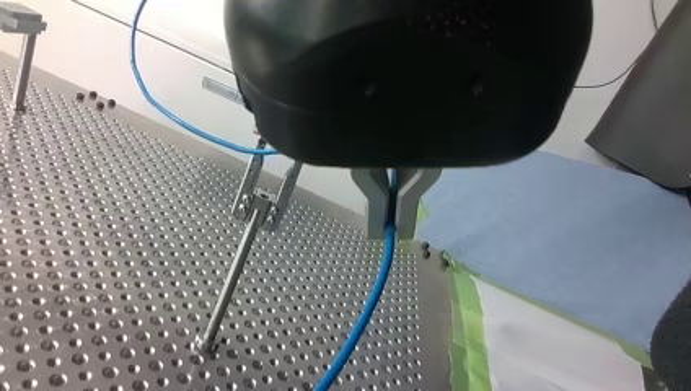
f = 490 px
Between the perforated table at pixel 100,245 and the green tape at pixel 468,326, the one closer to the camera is the perforated table.
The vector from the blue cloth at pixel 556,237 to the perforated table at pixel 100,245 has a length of 816 millimetres.
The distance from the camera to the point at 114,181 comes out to 518 millimetres.
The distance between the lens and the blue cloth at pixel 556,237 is 961 millimetres.
